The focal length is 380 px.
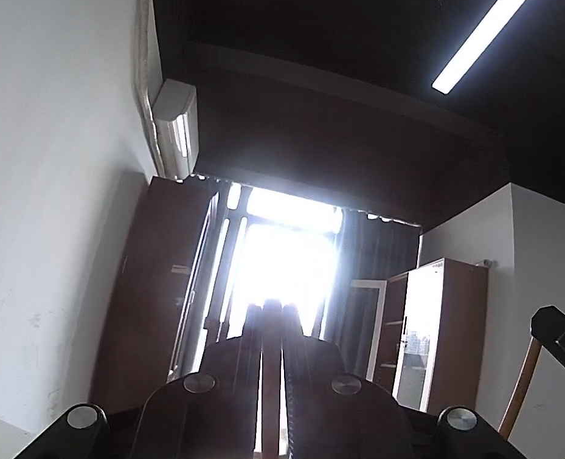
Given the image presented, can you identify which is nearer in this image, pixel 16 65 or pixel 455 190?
pixel 16 65

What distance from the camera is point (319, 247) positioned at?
3472 mm

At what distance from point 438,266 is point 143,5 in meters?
2.236

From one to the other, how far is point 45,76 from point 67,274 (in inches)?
33.31

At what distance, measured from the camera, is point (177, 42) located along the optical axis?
1.984m

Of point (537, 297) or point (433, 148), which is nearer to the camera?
point (537, 297)

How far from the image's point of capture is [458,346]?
6.845 feet

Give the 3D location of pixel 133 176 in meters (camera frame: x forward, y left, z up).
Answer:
(2.010, 0.853, 0.302)

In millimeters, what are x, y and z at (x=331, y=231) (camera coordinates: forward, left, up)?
(3515, -465, -23)

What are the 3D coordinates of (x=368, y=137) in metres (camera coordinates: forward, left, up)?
(2.815, -0.679, 0.721)

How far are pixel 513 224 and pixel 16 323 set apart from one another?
2689 mm

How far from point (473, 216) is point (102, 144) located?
2554mm

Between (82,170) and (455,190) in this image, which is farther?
(455,190)

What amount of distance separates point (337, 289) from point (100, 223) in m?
2.101

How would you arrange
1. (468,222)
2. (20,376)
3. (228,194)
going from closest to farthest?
(20,376), (468,222), (228,194)

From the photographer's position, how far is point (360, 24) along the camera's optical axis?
6.435 ft

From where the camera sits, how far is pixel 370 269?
325.2 centimetres

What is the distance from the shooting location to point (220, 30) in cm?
211.2

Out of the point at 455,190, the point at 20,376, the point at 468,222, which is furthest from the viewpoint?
the point at 455,190

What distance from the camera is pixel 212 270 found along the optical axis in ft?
10.489

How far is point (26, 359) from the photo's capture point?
1073 mm

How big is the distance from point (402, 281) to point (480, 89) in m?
1.544

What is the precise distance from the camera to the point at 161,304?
206.8cm
